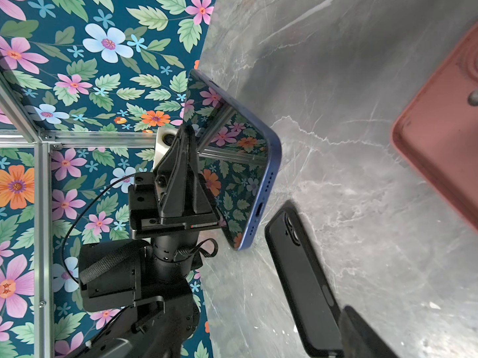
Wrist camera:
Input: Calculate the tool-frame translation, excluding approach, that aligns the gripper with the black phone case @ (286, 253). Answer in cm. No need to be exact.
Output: Right: 4cm, then down: 10cm.
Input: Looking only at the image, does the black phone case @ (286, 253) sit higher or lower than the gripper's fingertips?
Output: Higher.
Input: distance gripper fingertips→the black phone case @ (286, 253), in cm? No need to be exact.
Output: 19cm.
